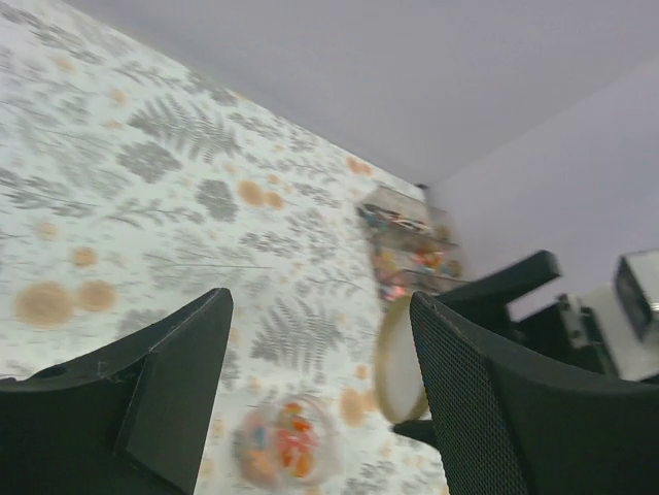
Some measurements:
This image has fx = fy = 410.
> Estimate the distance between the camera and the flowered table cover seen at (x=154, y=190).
0.449 metres
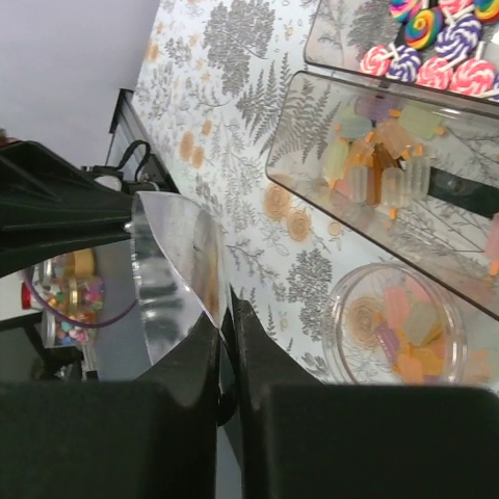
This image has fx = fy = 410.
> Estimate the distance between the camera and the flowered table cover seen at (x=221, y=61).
0.485 metres
